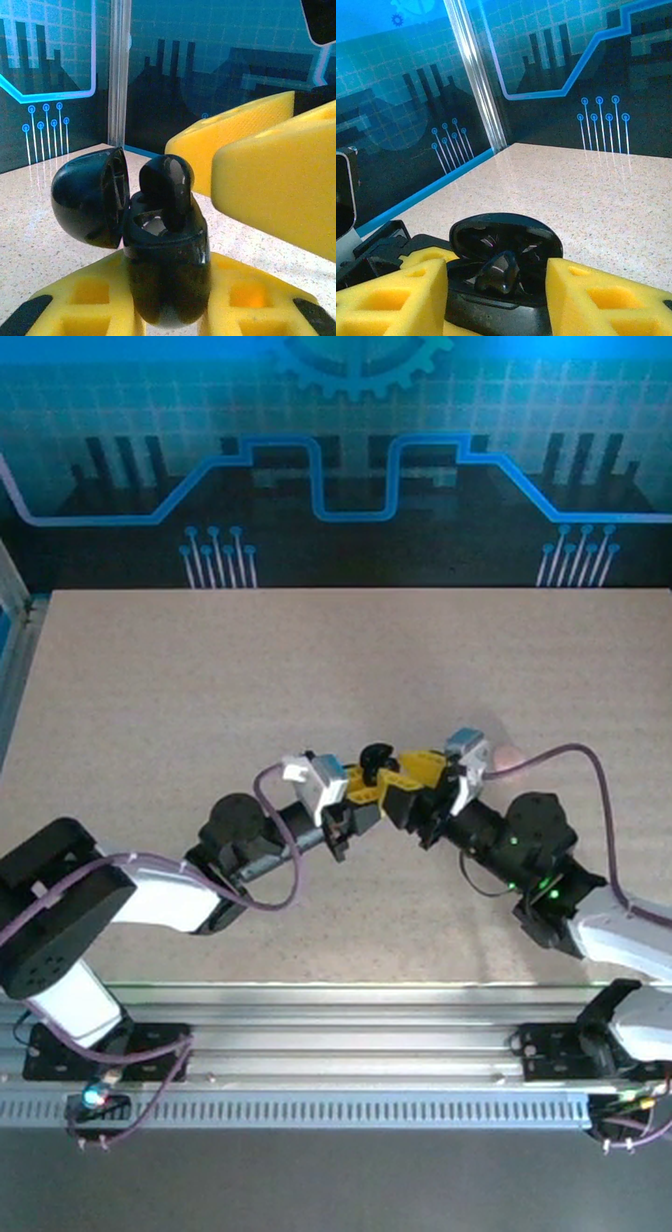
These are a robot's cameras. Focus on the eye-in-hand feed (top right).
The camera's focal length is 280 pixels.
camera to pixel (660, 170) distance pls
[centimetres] 53.1 cm
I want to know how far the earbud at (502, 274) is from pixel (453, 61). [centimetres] 80.4 cm
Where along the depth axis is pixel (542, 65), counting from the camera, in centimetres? 68.4 cm
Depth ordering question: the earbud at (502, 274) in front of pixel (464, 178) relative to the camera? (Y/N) Y
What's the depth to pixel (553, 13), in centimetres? 59.7 cm
